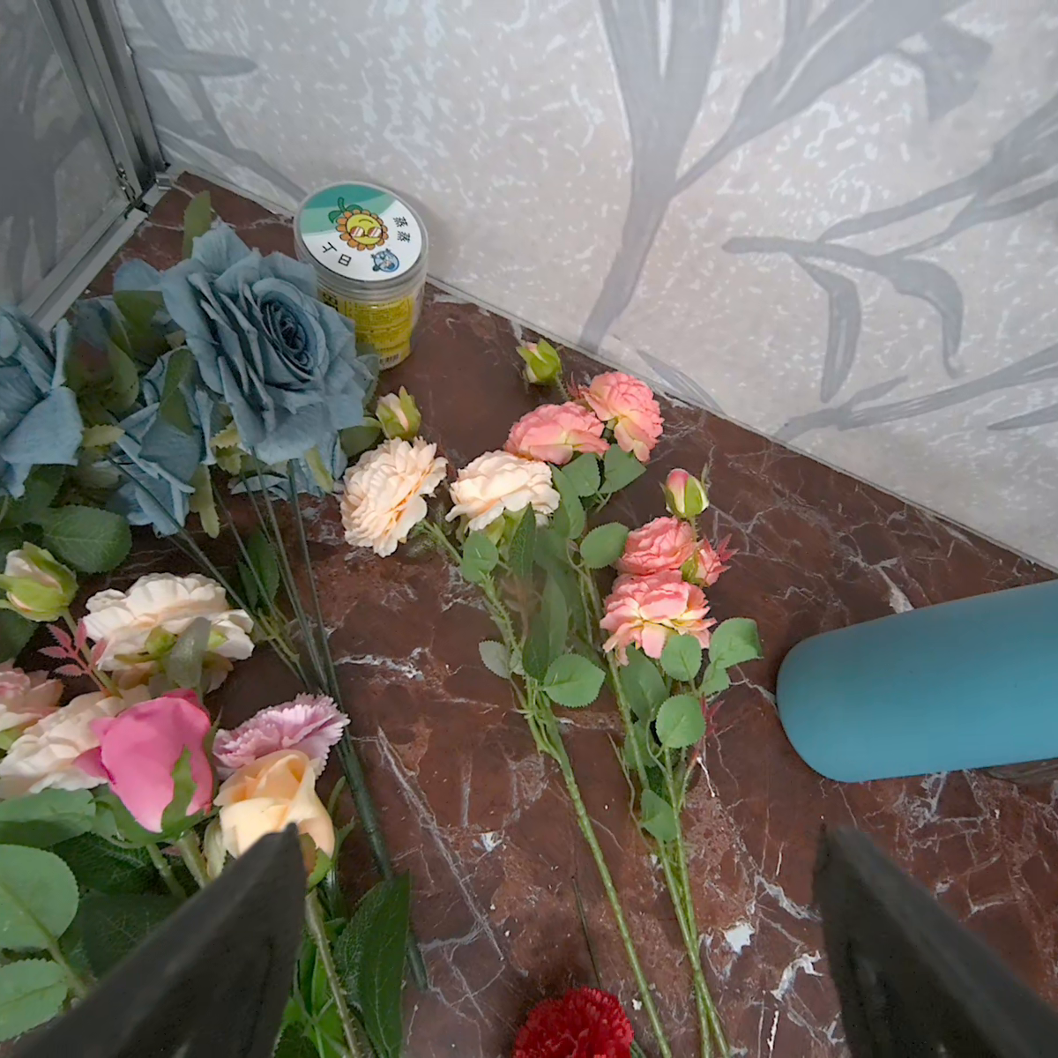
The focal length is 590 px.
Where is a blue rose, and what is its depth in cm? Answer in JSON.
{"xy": [272, 346], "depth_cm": 27.6}
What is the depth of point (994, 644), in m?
0.301
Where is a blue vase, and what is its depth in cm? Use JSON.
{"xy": [983, 681], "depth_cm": 30.3}
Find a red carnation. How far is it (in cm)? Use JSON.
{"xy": [577, 1026], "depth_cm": 30.2}
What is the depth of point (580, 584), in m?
0.407
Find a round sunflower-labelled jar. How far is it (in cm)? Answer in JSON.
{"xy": [361, 236], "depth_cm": 38.3}
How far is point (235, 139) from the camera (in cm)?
45.8
